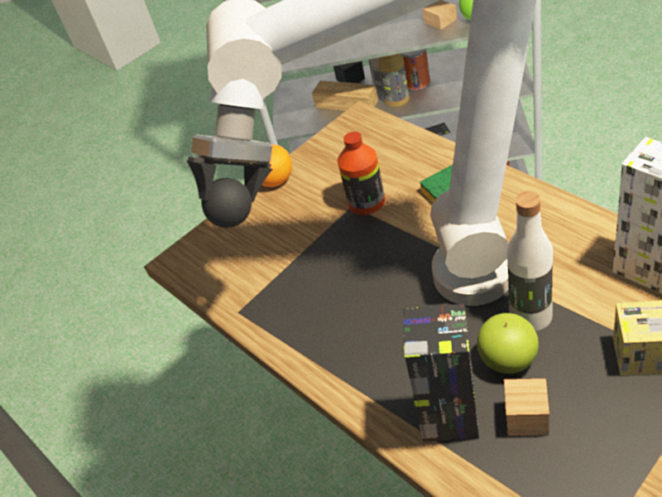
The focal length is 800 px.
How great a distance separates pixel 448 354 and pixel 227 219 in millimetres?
337

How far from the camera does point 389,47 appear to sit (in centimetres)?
194.9

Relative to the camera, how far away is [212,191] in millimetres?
1033

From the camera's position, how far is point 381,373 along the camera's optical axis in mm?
1139

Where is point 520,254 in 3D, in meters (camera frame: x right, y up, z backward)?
(0.246, -0.008, -1.040)

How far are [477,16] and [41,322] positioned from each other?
6.179ft

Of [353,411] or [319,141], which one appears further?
[319,141]

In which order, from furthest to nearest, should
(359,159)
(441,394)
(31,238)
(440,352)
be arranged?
(31,238)
(359,159)
(441,394)
(440,352)

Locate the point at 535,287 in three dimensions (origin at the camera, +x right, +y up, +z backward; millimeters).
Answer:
(275, -53, -1071)

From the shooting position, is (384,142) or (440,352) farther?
(384,142)

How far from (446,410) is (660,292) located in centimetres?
38.5

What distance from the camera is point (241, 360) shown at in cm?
215.0

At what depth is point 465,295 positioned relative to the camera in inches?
46.14

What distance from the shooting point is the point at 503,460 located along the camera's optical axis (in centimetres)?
101.2

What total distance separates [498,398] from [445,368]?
0.603ft

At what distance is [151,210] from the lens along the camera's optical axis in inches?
104.80

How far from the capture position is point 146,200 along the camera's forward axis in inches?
106.41

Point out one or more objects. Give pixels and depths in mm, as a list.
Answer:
- bottle (361, 176): 1309 mm
- block (527, 407): 998 mm
- ball (227, 203): 1027 mm
